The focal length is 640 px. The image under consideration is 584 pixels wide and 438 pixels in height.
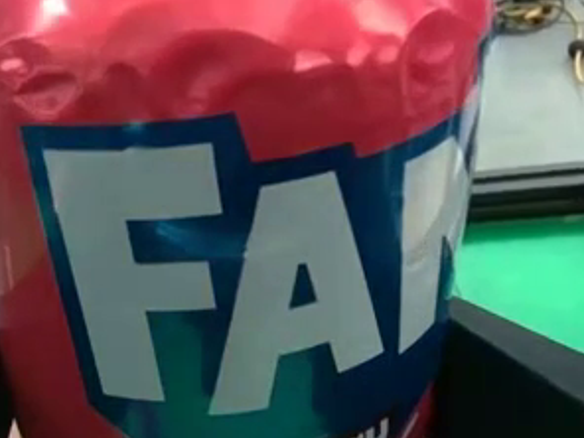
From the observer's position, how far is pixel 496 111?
2.092 metres

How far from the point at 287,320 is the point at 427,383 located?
3.0 centimetres

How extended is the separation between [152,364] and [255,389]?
1.1cm

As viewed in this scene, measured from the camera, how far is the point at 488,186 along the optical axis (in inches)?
13.23

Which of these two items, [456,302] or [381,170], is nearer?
[381,170]

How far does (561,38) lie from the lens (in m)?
2.444

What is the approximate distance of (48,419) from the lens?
7.3 cm

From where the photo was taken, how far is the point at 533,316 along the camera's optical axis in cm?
29.0

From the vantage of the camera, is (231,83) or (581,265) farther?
(581,265)

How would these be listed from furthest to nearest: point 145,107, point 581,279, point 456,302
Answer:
point 581,279 → point 456,302 → point 145,107

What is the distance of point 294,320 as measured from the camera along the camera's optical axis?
0.217 feet

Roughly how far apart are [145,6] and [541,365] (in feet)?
0.201

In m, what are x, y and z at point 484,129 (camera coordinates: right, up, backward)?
(0.547, 0.265, -2.018)

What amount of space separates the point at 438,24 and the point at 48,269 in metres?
0.045

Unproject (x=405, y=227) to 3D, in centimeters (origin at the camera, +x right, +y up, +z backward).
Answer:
(1.1, -0.1, -6.9)

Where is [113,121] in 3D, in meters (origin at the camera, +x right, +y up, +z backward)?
(-0.016, 0.009, -0.055)

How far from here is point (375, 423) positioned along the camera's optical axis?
0.079 meters

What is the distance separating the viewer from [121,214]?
0.192 ft

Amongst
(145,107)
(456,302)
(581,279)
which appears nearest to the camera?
(145,107)

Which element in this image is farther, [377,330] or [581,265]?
[581,265]

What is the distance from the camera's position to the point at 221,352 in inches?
2.57

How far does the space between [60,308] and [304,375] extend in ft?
0.088
